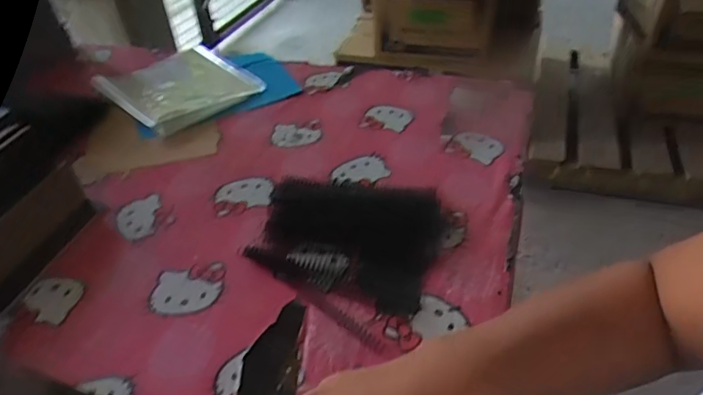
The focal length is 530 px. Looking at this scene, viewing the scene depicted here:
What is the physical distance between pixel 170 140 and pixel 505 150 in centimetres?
50.6

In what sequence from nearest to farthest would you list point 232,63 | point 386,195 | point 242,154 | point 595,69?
point 386,195, point 242,154, point 232,63, point 595,69

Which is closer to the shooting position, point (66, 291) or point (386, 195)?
point (66, 291)

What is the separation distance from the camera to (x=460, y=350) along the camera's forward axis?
288 millimetres

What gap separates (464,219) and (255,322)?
27.4cm

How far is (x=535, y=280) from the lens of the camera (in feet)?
5.526

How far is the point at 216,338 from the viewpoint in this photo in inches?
21.24

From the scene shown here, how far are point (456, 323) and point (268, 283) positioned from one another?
0.683 feet

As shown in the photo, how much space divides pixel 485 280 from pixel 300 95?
0.487 m

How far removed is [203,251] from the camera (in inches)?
24.91

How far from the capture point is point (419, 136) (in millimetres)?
783

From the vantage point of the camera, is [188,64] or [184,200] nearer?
[184,200]

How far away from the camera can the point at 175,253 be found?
25.09 inches

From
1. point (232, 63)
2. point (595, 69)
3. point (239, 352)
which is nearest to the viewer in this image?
point (239, 352)

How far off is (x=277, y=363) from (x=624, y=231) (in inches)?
63.13

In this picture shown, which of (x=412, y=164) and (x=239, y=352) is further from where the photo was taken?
(x=412, y=164)

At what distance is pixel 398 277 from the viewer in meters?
0.589

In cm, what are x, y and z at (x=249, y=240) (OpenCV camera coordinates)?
(-12.0, 5.1, 62.4)

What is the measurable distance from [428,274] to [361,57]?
1628 mm

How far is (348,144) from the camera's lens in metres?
0.794

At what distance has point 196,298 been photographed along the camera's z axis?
582mm

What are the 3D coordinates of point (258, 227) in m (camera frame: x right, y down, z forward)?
(-0.112, 0.037, 0.636)

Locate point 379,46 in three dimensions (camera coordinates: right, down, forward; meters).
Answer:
(0.104, -0.558, 1.952)
